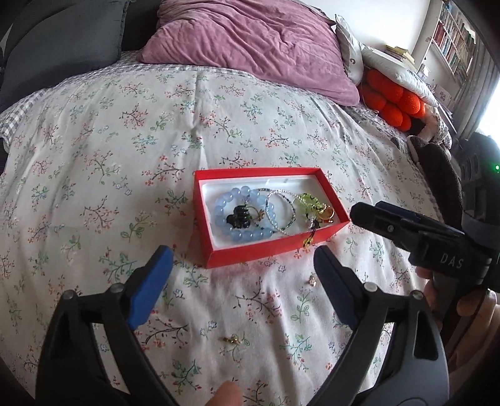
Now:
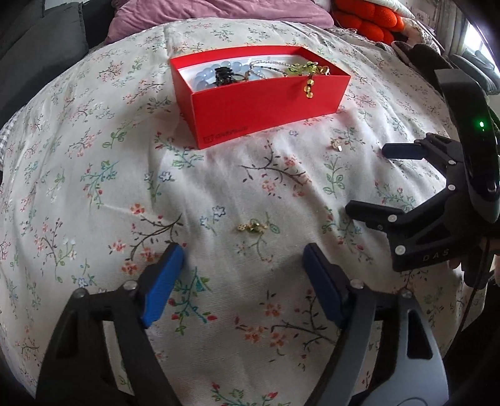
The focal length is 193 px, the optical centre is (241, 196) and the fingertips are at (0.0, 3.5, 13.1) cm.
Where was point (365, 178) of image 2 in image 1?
[325, 310]
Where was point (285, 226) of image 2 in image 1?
[253, 342]
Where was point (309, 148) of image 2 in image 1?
[290, 283]
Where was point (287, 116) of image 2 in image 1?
[283, 249]
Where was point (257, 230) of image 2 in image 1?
[235, 342]
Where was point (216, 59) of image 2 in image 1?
[237, 178]
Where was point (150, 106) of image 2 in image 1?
[168, 204]
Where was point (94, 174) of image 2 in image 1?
[114, 263]
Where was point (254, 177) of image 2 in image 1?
[242, 306]
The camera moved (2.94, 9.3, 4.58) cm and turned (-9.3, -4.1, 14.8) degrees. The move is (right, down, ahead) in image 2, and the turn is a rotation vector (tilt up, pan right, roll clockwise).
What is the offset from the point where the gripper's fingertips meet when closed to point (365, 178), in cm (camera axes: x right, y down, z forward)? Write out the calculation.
In image 1: (325, 310)
Lens distortion: too large to triangulate
Estimated depth ≈ 15.2 cm
Right of the camera ≈ 11.6 cm
Down from the camera ≈ -1.7 cm
From the fingertips = (right, down, depth) − fingertips = (11.6, -1.7, 15.2) − (0.0, 3.5, 13.1) = (11.6, -5.2, 2.1) cm
Would closing now pinch that exact spot? no
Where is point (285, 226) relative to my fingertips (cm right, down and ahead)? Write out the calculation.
In image 1: (253, 342)
Lens distortion: too large to triangulate
Estimated depth ≈ 12.8 cm
Right of the camera = (x − centre x) × depth ÷ focal length = (285 − 241) × 12.8 ÷ 193 = 2.9 cm
Down from the camera = (y − centre y) × depth ÷ focal length = (226 − 196) × 12.8 ÷ 193 = 2.0 cm
From the fingertips = (right, down, depth) − fingertips = (2.9, 2.0, 12.8) − (0.0, 3.5, 13.1) = (2.9, -1.5, -0.3) cm
Would closing now pinch that exact spot? maybe
